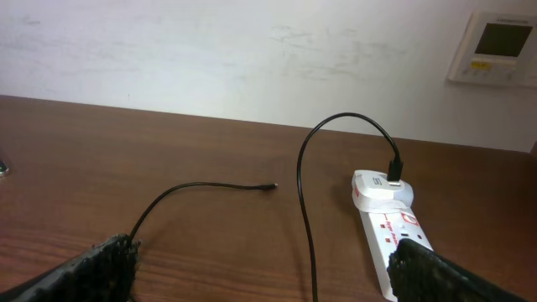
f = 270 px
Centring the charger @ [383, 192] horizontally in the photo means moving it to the left.
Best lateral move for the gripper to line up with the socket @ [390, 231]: right.
